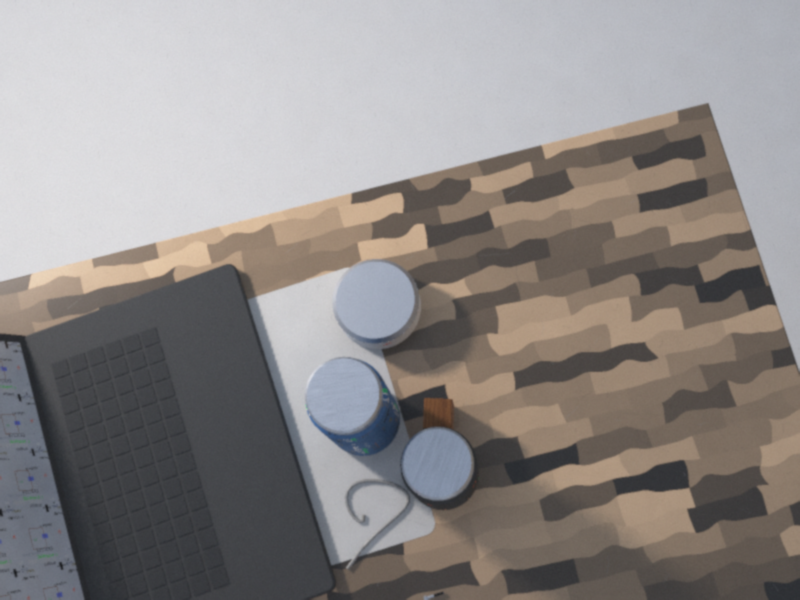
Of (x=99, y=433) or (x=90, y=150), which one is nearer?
(x=99, y=433)

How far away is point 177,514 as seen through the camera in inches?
41.35

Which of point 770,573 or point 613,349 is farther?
point 613,349

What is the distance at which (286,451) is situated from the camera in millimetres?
1057

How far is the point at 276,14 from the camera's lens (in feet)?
7.083

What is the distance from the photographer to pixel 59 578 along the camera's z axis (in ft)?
3.330

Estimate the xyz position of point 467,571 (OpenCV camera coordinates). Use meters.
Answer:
(0.063, 0.254, 1.025)

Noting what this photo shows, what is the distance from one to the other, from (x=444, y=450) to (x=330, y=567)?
0.572 ft

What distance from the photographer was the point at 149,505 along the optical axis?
105.6cm

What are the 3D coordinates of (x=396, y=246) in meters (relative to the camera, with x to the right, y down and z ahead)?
(-0.004, -0.054, 1.112)

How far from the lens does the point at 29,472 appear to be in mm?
1038

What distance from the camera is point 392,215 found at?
1121mm

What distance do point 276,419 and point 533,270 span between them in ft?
0.961

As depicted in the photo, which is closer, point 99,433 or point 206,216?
point 99,433

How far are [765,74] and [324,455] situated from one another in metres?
1.352

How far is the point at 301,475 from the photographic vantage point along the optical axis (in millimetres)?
1052

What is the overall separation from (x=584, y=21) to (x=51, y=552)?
1.483 meters
